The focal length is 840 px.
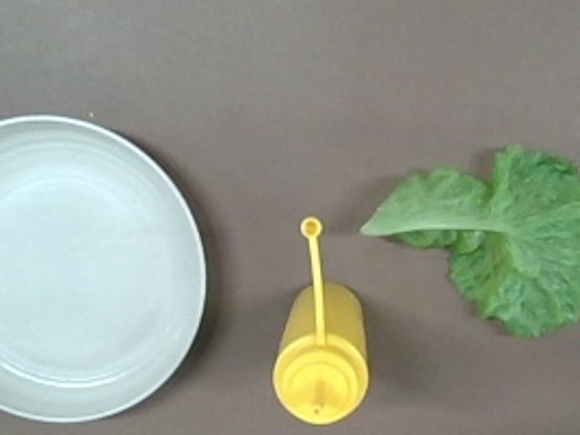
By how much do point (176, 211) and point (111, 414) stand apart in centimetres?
14.2

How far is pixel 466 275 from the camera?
21.27 inches

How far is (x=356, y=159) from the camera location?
1.785 ft

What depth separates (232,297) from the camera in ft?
1.85

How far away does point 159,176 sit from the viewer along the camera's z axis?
0.53m

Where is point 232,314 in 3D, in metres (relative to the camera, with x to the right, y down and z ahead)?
(-0.037, 0.066, 0.565)

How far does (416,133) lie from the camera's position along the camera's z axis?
0.54m

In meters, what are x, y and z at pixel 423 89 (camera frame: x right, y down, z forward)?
(0.085, -0.081, 0.534)

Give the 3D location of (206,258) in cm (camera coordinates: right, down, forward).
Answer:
(-5.4, 2.8, 56.0)

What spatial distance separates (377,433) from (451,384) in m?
0.06

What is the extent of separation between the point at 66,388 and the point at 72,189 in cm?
13.3

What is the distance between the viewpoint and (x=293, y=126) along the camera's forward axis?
21.51 inches

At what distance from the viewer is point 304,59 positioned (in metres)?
0.54

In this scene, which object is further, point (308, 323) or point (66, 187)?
point (66, 187)

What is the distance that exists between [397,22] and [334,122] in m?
0.07

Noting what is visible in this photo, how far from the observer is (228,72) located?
0.55m

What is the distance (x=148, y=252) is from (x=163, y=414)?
114 mm

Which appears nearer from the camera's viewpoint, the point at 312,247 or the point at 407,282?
the point at 312,247

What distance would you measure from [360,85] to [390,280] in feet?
0.42

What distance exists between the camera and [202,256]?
0.53 meters

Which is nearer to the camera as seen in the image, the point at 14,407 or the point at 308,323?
the point at 308,323
